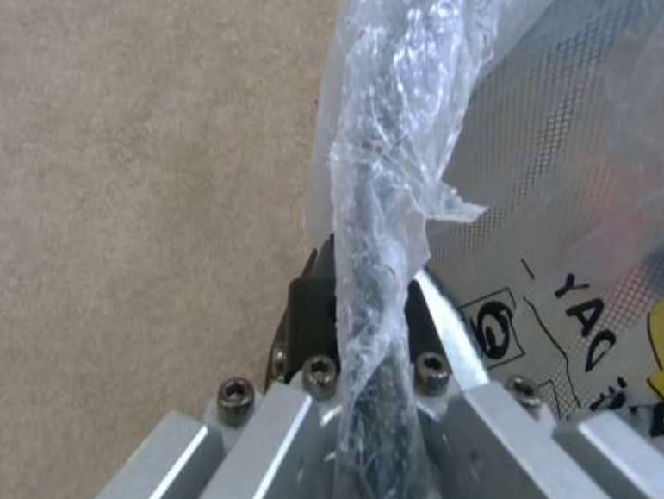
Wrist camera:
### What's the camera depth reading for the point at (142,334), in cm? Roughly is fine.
33 centimetres.

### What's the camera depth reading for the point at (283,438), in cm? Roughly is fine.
8 centimetres.

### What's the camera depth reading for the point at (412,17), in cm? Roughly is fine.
11 centimetres.

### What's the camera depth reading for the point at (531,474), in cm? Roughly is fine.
7 centimetres.

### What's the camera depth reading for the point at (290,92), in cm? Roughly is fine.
46 centimetres.

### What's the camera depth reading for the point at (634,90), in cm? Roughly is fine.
19 centimetres.

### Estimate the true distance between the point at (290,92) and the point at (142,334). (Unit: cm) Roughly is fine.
25 centimetres.

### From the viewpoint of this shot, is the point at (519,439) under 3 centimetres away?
No.

